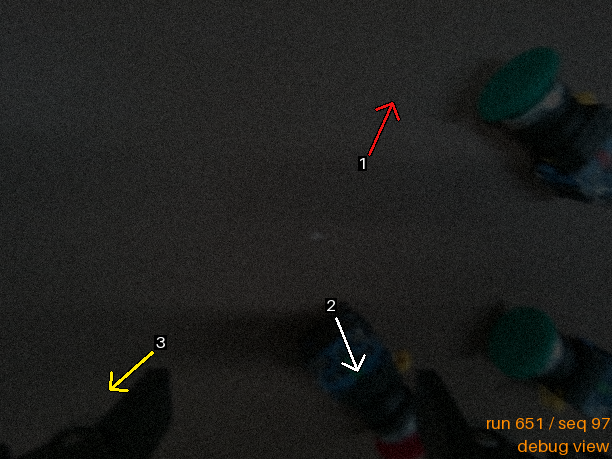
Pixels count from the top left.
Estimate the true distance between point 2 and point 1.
12.7 cm.
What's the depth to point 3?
20.6 cm.
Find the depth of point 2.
19.2 cm.
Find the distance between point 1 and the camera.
19.9 cm.
